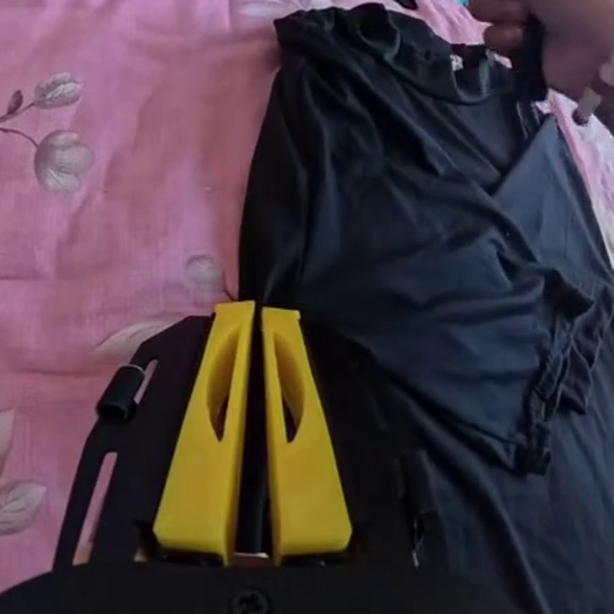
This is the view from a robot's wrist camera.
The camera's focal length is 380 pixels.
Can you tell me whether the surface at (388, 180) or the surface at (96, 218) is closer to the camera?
the surface at (96, 218)

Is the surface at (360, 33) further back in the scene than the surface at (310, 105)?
yep

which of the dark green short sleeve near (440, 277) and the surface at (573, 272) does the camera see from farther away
the surface at (573, 272)

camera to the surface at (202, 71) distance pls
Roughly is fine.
approximately 0.24 m

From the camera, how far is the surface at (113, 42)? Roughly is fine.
approximately 0.21 m

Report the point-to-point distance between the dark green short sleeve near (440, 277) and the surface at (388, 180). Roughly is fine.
approximately 0.08 m

